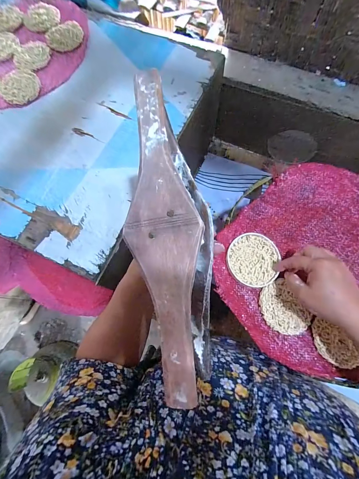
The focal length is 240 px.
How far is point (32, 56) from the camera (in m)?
0.494
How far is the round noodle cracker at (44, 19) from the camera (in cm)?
53.4
